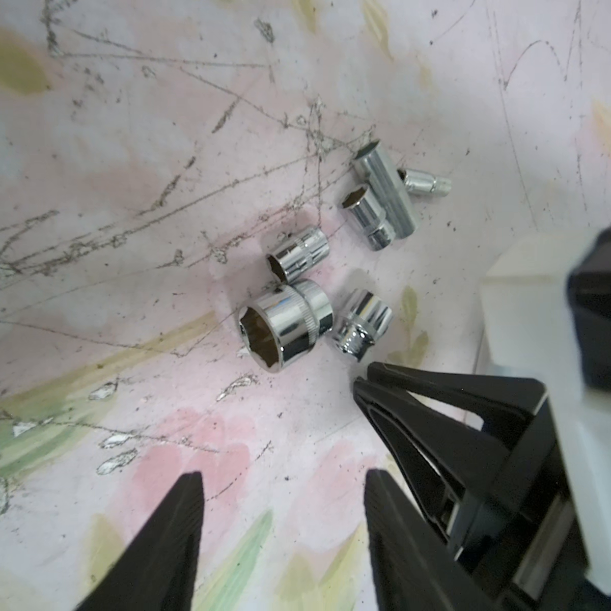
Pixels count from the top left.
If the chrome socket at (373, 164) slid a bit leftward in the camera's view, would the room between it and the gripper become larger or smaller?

Smaller.

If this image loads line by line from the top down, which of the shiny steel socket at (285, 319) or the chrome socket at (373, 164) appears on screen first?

The chrome socket.

